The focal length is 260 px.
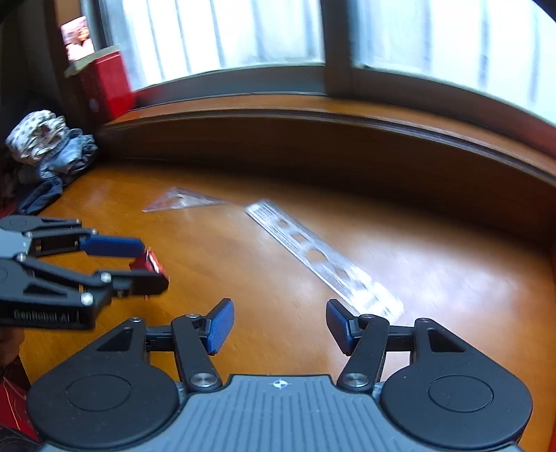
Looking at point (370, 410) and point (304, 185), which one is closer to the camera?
point (370, 410)

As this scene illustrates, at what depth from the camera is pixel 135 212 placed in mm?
395

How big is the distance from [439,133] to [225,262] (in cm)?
30.0

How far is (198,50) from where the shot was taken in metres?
0.494

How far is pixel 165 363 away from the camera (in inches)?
7.73

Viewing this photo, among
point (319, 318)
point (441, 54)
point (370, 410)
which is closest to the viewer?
point (370, 410)

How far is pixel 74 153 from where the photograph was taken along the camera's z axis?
0.544 m

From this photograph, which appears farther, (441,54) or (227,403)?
(441,54)

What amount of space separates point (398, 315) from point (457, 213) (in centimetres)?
18.0

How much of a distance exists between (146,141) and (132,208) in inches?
7.58

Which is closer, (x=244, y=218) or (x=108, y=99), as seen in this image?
(x=244, y=218)

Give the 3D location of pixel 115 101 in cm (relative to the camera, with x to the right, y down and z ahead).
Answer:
(-49.1, -42.1, 56.1)

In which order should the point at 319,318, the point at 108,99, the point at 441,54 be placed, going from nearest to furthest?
the point at 319,318, the point at 441,54, the point at 108,99

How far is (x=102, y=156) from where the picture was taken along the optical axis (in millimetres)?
638

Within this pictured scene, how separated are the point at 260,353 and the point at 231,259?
0.393ft

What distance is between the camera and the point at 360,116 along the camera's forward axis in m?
0.283

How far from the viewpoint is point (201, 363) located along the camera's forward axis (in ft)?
0.210

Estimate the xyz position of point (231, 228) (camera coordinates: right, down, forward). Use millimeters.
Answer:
(-65, -19, 331)

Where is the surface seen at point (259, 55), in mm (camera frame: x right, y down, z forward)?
(-49, -418, 461)

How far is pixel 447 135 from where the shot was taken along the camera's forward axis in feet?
0.792

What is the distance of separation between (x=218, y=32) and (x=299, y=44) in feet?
0.700

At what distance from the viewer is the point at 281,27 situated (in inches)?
15.61

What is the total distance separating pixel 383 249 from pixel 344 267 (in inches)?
2.11
